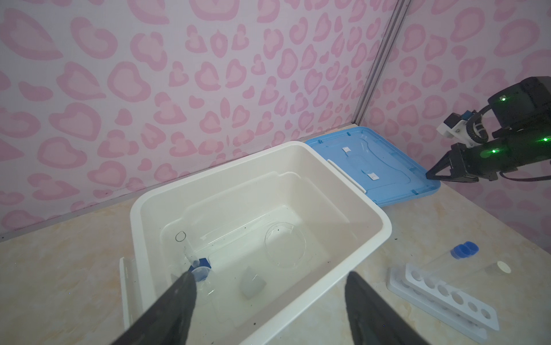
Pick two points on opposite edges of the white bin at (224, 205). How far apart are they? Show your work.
Real size ≈ 23.9 cm
Opposite edges: (191, 175), (304, 309)
Size in the image = √((304 − 191)² + (309 − 175)²) = 175 px
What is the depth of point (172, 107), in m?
0.454
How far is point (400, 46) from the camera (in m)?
0.661
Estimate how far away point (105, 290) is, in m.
0.348
